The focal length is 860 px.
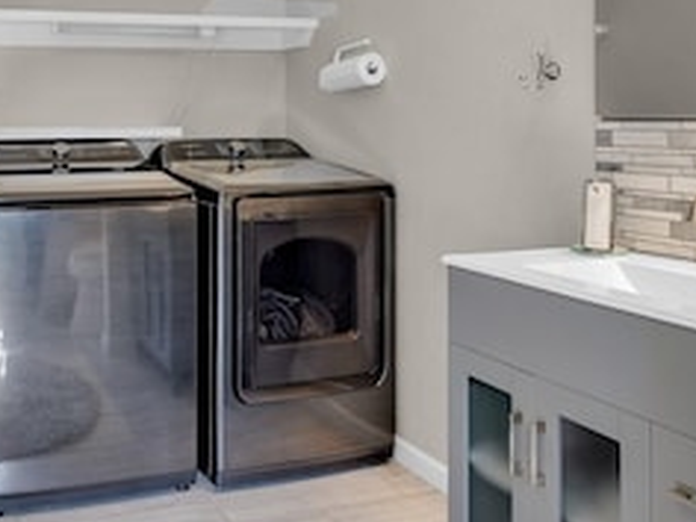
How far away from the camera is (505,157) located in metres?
2.79

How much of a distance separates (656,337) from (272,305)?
60.7 inches

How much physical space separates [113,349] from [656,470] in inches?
64.7

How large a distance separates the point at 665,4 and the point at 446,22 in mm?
816

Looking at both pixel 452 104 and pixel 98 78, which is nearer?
pixel 452 104

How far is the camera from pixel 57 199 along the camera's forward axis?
2.64 m

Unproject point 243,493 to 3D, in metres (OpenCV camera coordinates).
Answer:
(-0.38, 0.79, 3.03)

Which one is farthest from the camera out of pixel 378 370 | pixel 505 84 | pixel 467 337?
pixel 378 370

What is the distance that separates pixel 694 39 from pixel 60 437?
6.89ft

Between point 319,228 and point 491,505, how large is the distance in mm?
1197

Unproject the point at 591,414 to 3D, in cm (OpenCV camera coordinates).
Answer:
(45, 29, 192)

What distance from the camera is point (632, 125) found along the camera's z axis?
242 centimetres

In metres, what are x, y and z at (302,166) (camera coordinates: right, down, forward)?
(-0.20, -0.38, 3.46)

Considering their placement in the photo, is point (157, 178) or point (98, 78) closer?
point (157, 178)

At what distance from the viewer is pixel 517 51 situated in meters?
2.72

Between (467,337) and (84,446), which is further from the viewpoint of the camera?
(84,446)

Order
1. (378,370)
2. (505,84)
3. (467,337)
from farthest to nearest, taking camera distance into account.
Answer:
(378,370) → (505,84) → (467,337)

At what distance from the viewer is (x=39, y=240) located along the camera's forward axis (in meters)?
2.62

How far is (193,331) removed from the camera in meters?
2.94

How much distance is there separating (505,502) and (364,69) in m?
1.60

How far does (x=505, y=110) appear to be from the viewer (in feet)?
9.13

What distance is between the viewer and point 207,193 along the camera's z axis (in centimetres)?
301

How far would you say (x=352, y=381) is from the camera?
128 inches
